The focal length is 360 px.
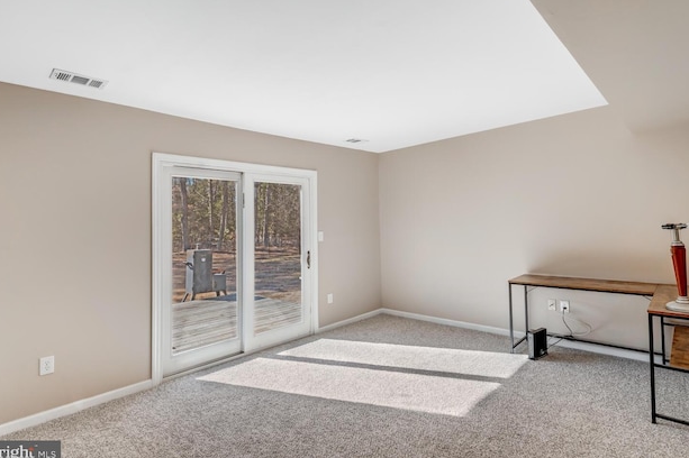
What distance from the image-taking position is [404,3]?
1701 millimetres

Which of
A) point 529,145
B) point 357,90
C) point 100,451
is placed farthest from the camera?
point 529,145

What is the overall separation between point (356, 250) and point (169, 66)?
328cm

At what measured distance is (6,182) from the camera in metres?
2.46

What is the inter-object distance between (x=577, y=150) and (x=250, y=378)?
12.5 ft

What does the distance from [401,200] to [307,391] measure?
295cm

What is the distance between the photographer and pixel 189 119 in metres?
3.40

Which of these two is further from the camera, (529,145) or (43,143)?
(529,145)

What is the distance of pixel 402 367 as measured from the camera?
11.0 ft

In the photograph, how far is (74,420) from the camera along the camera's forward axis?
2.58 meters

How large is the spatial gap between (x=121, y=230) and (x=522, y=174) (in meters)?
3.97

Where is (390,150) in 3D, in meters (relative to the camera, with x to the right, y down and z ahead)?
(0.66, -1.11, 5.18)

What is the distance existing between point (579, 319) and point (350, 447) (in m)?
2.80

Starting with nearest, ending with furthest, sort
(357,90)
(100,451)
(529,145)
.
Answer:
(100,451) < (357,90) < (529,145)

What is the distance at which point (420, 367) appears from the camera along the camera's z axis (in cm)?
335

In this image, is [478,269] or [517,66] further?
[478,269]

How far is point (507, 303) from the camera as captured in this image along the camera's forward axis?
415 cm

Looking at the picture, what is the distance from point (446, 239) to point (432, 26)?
310 cm

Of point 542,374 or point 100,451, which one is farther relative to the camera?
point 542,374

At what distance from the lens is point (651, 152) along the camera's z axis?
328 centimetres

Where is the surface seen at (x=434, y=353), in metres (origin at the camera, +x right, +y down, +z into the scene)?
(0.91, 1.26, 3.71)

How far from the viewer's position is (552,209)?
12.5ft

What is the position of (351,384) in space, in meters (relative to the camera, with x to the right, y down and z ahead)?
(0.06, 1.30, 3.05)
